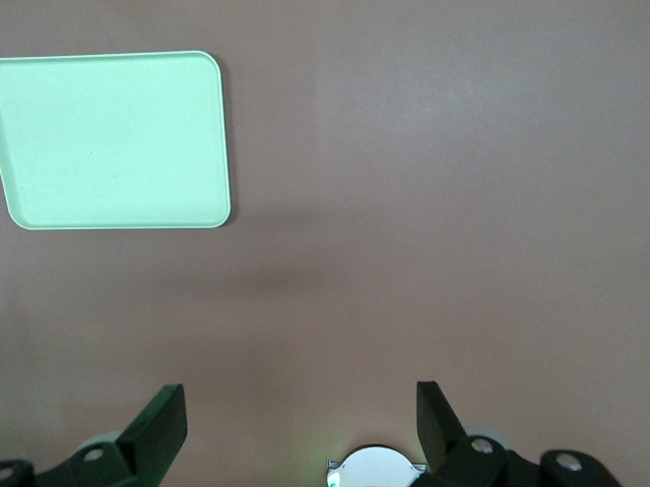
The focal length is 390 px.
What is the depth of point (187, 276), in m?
0.664
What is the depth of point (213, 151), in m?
0.610
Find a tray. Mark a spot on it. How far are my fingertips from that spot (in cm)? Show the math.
Where the fingertips would meet: at (301, 388), depth ~ 16.4 cm
Tray: at (114, 137), depth ~ 61.4 cm
Forward = object depth - fingertip depth = 61.4 - 16.4 = 45.0 cm
Right of the fingertips ~ -32.5 cm
Down from the fingertips ~ -23.0 cm
Straight-line distance = sqrt(forward**2 + right**2 + down**2) = sqrt(45.0**2 + (-32.5)**2 + (-23.0)**2) = 60.1 cm
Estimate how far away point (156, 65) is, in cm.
58.4
